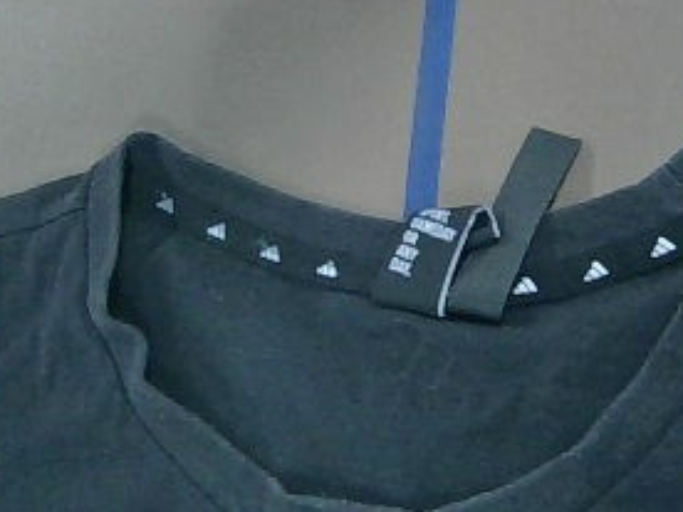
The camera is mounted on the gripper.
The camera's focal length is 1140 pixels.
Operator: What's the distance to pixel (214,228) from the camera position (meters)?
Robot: 0.353 m.
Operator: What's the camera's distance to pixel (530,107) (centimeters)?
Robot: 32.3 cm.
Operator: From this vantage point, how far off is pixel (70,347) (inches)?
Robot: 14.3 in.
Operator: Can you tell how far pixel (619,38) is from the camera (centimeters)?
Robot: 31.6 cm.
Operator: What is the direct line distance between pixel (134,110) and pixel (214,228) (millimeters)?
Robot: 54 mm.
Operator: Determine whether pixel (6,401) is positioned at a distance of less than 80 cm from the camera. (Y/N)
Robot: Y.
